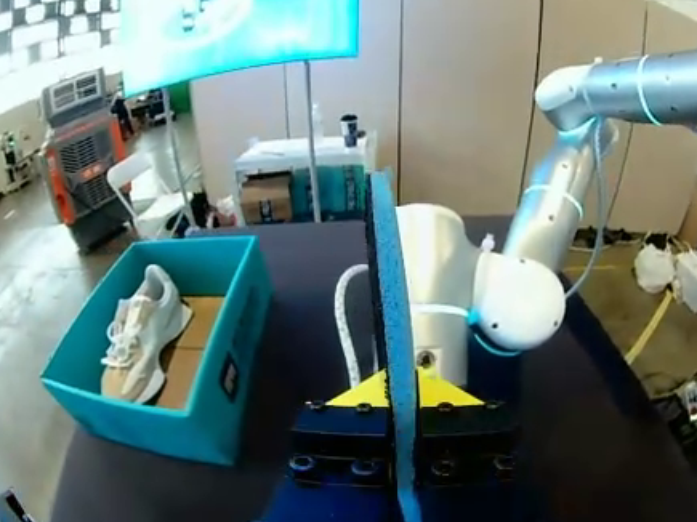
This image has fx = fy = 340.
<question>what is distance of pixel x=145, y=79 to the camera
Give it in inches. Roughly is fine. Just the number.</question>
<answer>42</answer>
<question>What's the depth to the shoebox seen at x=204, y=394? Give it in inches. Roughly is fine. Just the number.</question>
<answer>14</answer>
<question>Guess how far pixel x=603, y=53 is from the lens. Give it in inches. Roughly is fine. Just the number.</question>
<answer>51</answer>
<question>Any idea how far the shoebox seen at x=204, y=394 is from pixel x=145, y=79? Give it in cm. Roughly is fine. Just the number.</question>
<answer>132</answer>
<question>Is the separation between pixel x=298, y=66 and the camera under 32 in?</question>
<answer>No</answer>
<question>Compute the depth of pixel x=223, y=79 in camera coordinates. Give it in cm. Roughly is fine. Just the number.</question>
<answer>200</answer>
